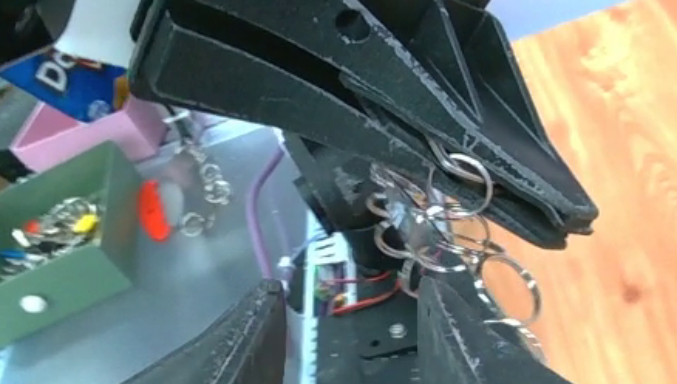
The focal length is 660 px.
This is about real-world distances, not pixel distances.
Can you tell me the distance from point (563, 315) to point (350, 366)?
6.26 inches

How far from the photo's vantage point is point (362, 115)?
184mm

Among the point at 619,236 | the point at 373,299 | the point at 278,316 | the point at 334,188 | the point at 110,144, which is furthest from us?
the point at 110,144

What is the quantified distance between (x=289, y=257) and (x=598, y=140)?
0.942 ft

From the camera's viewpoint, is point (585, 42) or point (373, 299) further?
point (585, 42)

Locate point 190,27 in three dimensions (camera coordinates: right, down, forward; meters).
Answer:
(-0.038, -0.043, 0.175)

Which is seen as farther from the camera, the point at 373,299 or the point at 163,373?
the point at 373,299

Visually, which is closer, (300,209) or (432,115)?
(432,115)

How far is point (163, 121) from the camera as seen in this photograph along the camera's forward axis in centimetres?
83.8

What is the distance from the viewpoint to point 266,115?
187 mm

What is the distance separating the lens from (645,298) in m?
0.438

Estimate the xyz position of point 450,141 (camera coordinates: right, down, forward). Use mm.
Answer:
(30, -13, 177)

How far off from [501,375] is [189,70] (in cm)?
12.1

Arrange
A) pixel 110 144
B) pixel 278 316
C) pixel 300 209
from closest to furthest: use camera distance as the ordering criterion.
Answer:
pixel 278 316 < pixel 300 209 < pixel 110 144

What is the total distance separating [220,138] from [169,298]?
0.776ft

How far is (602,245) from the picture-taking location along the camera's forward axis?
48.0 cm

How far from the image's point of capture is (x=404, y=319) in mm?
497

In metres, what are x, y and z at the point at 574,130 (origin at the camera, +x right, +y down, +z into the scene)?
(0.205, -0.053, 0.574)

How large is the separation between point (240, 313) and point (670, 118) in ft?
1.688

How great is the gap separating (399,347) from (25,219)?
54.0cm

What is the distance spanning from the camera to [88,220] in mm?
760

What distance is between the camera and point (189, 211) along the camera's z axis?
0.720 meters

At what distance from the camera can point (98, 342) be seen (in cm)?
63.1
